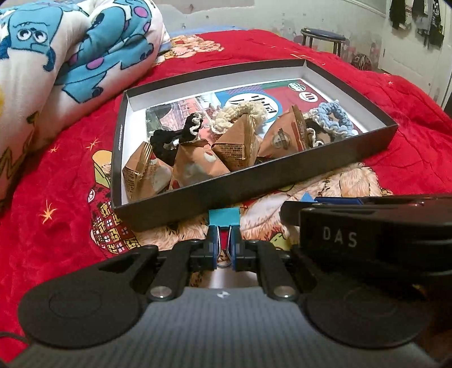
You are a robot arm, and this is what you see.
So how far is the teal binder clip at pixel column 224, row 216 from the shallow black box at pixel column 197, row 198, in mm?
About 27 millimetres
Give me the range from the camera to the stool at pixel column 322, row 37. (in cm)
About 93.2 centimetres
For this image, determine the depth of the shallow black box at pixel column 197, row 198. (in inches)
About 6.3 inches
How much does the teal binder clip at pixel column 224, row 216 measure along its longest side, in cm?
About 2.5 centimetres
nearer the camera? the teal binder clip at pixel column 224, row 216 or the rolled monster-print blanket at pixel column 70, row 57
The teal binder clip
